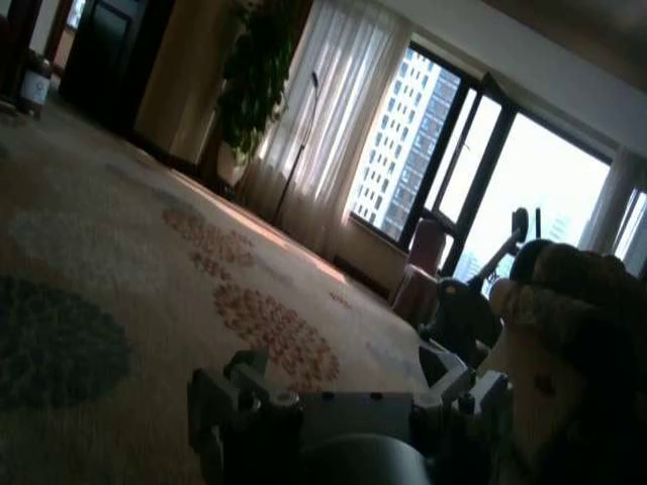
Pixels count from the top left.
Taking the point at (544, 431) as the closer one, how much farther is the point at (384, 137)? 2.7 m
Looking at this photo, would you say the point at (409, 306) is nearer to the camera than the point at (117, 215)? nope
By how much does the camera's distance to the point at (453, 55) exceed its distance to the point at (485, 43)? 0.5 m
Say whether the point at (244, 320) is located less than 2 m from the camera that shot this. yep
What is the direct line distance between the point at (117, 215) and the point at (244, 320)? 0.7 m
